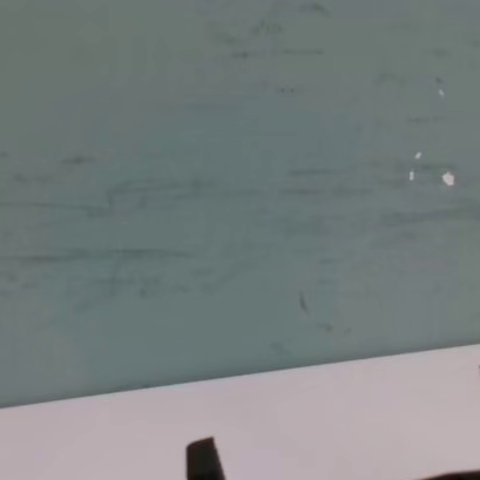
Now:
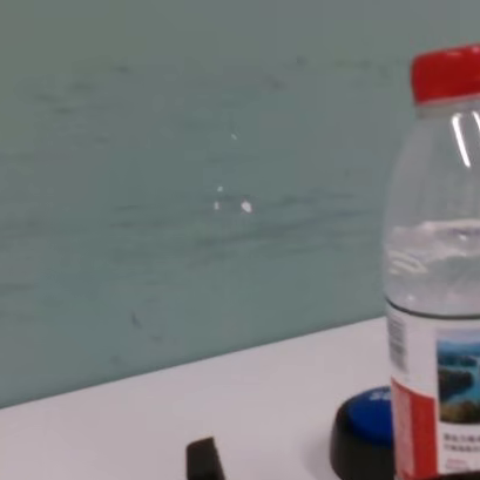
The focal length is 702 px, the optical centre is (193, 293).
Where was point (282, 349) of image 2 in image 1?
[477, 353]
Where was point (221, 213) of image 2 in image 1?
[416, 185]
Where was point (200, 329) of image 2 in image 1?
[377, 320]
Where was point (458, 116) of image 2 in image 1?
out of view
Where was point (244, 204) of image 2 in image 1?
[446, 177]
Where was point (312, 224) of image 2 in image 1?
out of view
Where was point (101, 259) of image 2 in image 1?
[271, 232]
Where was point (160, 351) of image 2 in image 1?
[328, 342]
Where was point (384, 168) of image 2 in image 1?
out of view
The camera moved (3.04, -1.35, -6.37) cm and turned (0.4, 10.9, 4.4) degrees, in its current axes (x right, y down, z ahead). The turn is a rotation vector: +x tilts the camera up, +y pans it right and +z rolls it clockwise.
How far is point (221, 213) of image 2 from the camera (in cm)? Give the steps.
Same point in image 1: (416, 185)
Lens distortion: small
With the camera's turn undone = (416, 185) rotated by (-0.4, -10.9, -4.4) degrees = (267, 183)
Shift in x = 267 - 221 = 46 px
Pixels from centre = 267 - 193 = 74 px
Depth = (focal length · move right - pixels from centre · move ahead) / shift = (702 · 3.04 - 74 · (-6.37)) / 46 = (2134.08 - (-471.38)) / 46 = 2605.46 / 46 = 56.6 cm
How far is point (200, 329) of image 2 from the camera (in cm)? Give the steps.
Same point in image 1: (377, 320)
Lens distortion: small
With the camera's turn undone = (377, 320) rotated by (-0.4, -10.9, -4.4) degrees = (241, 315)
Shift in x = 241 - 200 = 41 px
Pixels from centre = 241 - 193 = 48 px
Depth = (focal length · move right - pixels from centre · move ahead) / shift = (702 · 3.04 - 48 · (-6.37)) / 41 = (2134.08 - (-305.76)) / 41 = 2439.84 / 41 = 59.5 cm
